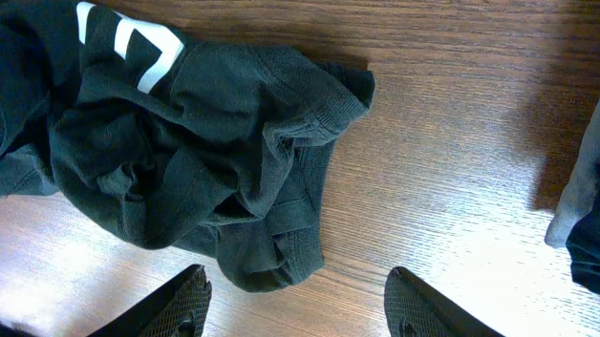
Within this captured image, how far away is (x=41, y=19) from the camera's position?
223 mm

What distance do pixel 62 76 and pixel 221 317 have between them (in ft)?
0.88

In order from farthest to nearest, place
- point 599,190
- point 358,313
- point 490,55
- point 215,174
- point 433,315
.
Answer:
point 358,313
point 215,174
point 490,55
point 599,190
point 433,315

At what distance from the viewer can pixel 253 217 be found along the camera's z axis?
199 millimetres

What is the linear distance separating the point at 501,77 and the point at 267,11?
139mm

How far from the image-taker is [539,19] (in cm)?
15.1

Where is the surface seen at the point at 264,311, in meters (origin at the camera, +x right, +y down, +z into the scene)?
(-0.035, 0.140, 0.301)

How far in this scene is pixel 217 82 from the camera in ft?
0.62

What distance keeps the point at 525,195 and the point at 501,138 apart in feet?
0.13

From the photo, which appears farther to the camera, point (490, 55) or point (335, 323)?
point (335, 323)

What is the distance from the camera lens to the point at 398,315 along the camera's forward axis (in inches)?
3.37

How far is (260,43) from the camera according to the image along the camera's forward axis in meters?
0.20

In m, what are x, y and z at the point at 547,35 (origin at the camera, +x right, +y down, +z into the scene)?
(0.122, -0.065, 0.152)

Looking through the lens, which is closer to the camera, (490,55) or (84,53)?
(490,55)

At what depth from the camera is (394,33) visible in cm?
17.3

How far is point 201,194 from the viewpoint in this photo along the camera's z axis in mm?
193

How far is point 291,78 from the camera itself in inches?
6.74

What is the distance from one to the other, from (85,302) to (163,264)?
18.8 cm

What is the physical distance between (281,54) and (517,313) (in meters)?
0.23

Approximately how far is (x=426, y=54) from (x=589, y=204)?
0.355ft

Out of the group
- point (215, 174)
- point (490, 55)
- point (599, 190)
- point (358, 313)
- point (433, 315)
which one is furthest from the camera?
point (358, 313)

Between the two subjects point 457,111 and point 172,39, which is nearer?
point 457,111

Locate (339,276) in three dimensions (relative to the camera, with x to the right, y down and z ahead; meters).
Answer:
(0.032, 0.088, 0.253)
